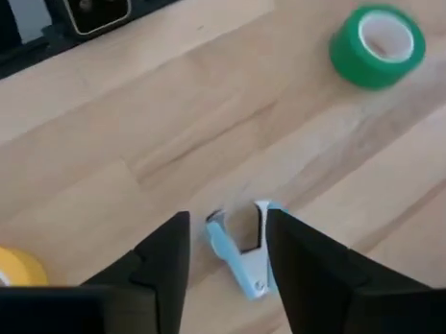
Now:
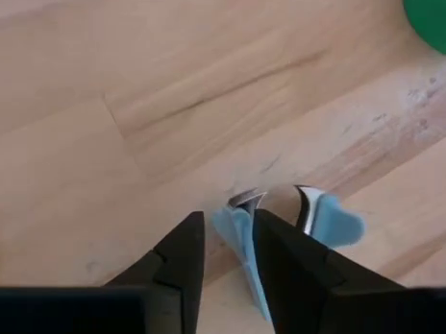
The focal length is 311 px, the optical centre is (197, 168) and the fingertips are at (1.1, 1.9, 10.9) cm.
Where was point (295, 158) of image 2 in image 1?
[262, 181]
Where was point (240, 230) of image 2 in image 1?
[219, 238]
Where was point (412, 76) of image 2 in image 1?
[347, 109]
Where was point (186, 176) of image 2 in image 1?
[184, 204]
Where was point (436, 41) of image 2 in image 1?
[360, 82]
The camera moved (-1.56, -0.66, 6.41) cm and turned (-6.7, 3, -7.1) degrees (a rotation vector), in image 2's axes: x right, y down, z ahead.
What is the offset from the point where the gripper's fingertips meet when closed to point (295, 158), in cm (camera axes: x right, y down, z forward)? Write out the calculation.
Match in image 1: (262, 181)
Lens distortion: small
Without the rotation = (262, 181) rotated by (6.7, -3, 7.1) degrees = (245, 152)
Disparity in x = 245 - 295 = -50 px
Pixels from centre = 245 - 197 = 48 px
Depth = (focal length × move right - pixels from centre × move ahead) / disparity = (311 × (-1.56) - 48 × 6.41) / (-50) = (-485.16 - 307.68) / (-50) = -792.84 / (-50) = 15.9 cm
Right of the camera = (x - centre x) × depth / focal length = (295 - 197) × 15.9 / 311 = 5.0 cm
Down from the camera = (y - centre y) × depth / focal length = (158 - 168) × 15.9 / 311 = -0.5 cm
Offset = (right, down, depth) - fingertips = (5.0, -0.5, 15.9) - (1.1, 1.9, 10.9) = (3.9, -2.4, 5.0) cm
Would the fingertips close on that exact spot? no
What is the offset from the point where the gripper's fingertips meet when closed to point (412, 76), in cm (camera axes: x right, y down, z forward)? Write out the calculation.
Match in image 1: (347, 109)
Lens distortion: small
Without the rotation = (347, 109) rotated by (6.7, -3, 7.1) degrees = (339, 91)
Disparity in x = 339 - 412 = -73 px
Pixels from centre = 339 - 197 = 142 px
Depth = (focal length × move right - pixels from centre × move ahead) / disparity = (311 × (-1.56) - 142 × 6.41) / (-73) = (-485.16 - 910.22) / (-73) = -1395.38 / (-73) = 19.1 cm
Right of the camera ≈ 13.4 cm
Down from the camera ≈ -5.8 cm
Offset = (right, down, depth) - fingertips = (13.4, -5.8, 19.1) - (1.1, 1.9, 10.9) = (12.3, -7.7, 8.2) cm
Would the fingertips close on that exact spot? no
